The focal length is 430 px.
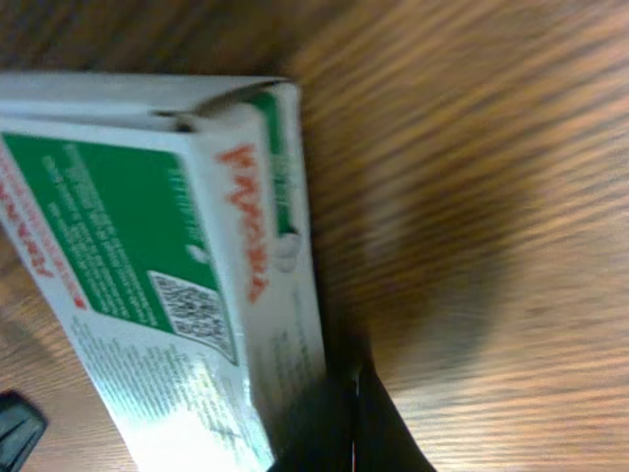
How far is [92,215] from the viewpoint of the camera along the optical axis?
0.071m

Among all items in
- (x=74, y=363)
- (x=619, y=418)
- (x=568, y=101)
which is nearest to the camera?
(x=568, y=101)

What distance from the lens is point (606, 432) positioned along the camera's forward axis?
0.075 metres

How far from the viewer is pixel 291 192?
0.068 meters

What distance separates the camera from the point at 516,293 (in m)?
0.068

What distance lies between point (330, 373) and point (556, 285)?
0.054 meters

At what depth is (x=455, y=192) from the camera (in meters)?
0.064

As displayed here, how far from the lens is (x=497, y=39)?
0.051 metres

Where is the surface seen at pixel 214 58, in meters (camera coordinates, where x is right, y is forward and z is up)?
(-0.016, 0.069, 0.028)

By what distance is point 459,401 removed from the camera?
86 millimetres

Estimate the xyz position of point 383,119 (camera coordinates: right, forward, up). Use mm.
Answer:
(10, 63, 17)

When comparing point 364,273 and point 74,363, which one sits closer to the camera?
point 364,273

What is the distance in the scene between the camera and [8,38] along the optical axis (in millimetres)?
86

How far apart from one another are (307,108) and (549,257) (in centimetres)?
4.4

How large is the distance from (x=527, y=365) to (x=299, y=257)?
46 mm

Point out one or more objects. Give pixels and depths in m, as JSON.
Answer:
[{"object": "box", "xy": [147, 236], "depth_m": 0.067}]

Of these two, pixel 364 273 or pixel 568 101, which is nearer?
pixel 568 101

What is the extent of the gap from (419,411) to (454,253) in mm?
43
